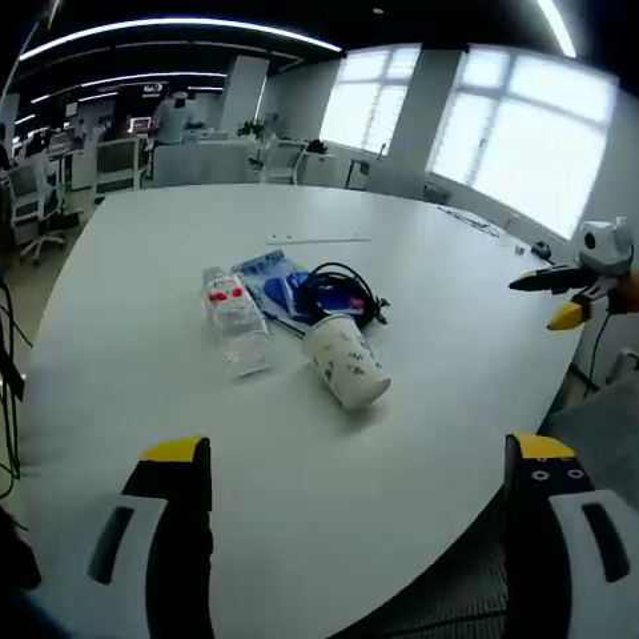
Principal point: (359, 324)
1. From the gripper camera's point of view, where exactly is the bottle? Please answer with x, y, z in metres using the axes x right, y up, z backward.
[-0.130, -0.002, -0.281]
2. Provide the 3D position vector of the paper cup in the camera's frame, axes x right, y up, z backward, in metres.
[-0.009, -0.046, -0.261]
